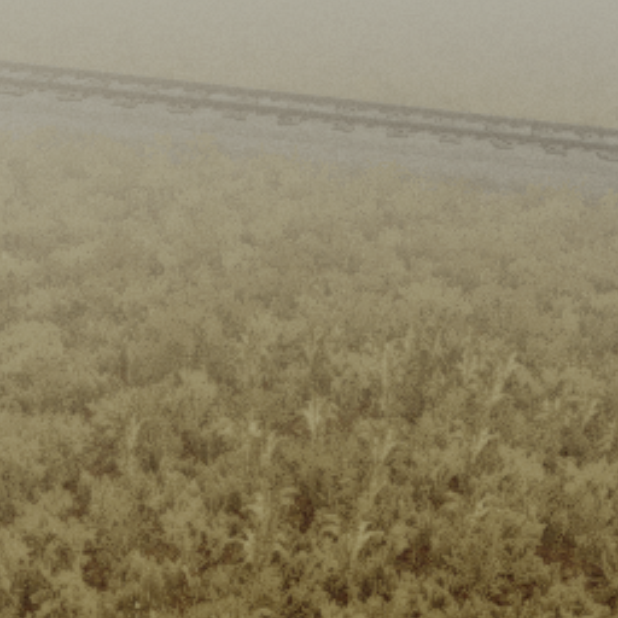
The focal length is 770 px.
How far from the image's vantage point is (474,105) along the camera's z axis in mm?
20034

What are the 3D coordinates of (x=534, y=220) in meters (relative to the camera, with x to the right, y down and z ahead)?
(3.78, -1.37, 13.04)

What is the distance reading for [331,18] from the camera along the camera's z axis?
34200mm

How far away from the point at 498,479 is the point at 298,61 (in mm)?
19255

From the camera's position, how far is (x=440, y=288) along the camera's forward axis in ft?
34.8

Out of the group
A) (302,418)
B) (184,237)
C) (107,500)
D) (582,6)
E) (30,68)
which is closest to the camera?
(107,500)

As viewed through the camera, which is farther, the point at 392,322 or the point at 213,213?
the point at 213,213

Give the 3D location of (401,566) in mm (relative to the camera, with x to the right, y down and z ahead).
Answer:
(764, 2097, 5971)

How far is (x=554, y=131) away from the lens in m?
17.7

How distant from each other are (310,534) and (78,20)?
994 inches

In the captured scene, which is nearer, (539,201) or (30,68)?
(539,201)

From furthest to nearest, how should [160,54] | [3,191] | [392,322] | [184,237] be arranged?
[160,54] → [3,191] → [184,237] → [392,322]

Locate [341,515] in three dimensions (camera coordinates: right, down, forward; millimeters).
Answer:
(271, 1665, 5980)

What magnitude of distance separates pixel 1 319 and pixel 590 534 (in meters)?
6.32

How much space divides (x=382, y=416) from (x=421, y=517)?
6.18ft

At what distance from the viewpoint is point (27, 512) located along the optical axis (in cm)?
560

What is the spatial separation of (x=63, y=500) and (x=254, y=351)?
2736 millimetres

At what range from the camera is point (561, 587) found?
5.54 meters

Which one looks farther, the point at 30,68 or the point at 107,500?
the point at 30,68

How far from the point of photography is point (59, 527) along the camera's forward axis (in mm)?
5464

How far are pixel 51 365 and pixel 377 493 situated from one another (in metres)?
3.50

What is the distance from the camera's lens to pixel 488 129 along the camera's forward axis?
1734cm
